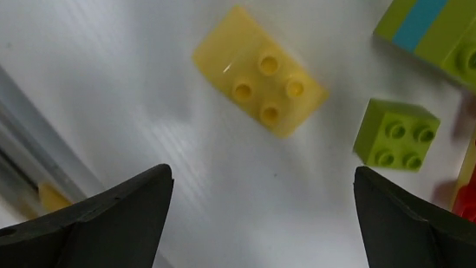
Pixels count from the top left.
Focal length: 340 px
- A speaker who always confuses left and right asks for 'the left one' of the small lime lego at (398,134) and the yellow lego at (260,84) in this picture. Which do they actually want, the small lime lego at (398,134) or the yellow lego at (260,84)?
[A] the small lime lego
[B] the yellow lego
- A
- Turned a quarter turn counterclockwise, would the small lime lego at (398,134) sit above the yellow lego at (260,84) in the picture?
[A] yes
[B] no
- A
